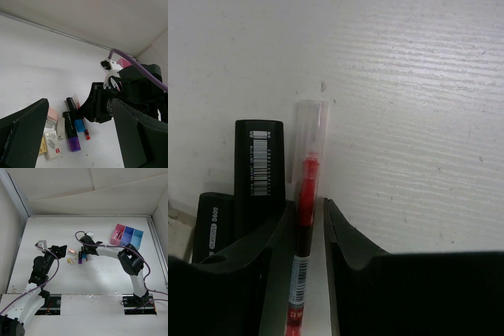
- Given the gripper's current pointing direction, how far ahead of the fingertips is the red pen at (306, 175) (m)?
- 0.01 m
